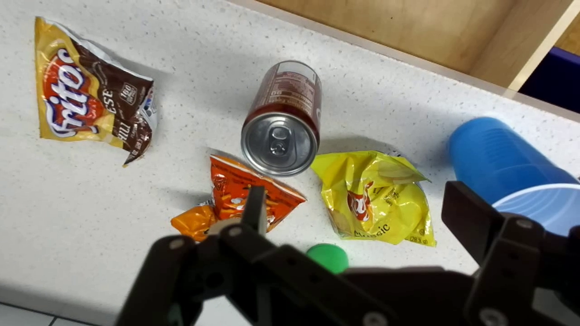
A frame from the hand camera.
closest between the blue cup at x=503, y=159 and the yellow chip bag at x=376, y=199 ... The blue cup
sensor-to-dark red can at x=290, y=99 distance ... 23.0 centimetres
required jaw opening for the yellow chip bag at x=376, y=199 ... 10.9 centimetres
